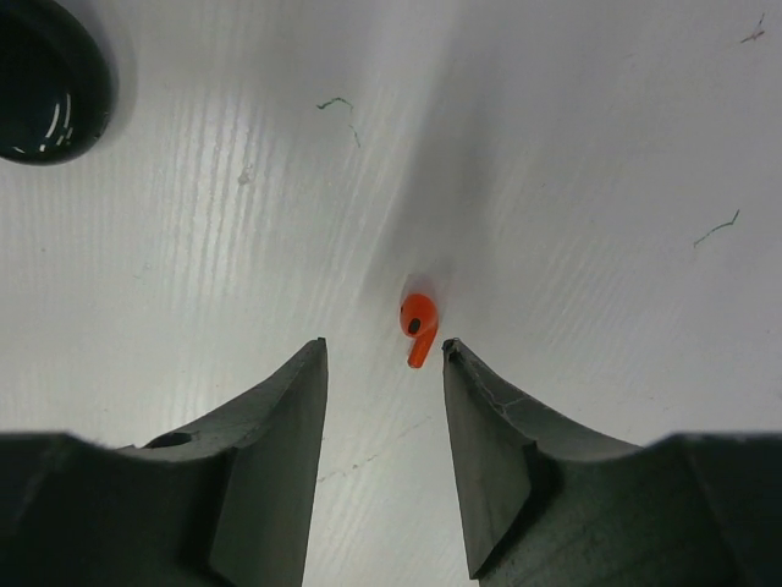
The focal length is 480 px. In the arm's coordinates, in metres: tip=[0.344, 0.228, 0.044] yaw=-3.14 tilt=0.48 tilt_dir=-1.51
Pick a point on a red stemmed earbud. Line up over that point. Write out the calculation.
Red stemmed earbud: pixel (419, 321)
Going straight down, the gripper lands at: (388, 305)
Error right in the image ≈ 0.012 m
Error up in the image ≈ -0.003 m
Image right, in the arm's axes = (cos(yaw), sin(yaw)) = (cos(-3.14), sin(-3.14)) = (-1.000, -0.002)
Image up, in the arm's axes = (-sin(yaw), cos(yaw)) = (0.002, -1.000)
Move = error right * image right + error up * image up = 0.012 * (-1.000, -0.002) + (-0.003) * (0.002, -1.000) = (-0.012, 0.003) m
New position = tip + move = (0.344, 0.228) + (-0.012, 0.003) = (0.332, 0.231) m
Distance to move = sqrt((-0.012)^2 + 0.003^2) = 0.012 m
Lined up already (within 0.02 m)? 0.012 < 0.02, so yes
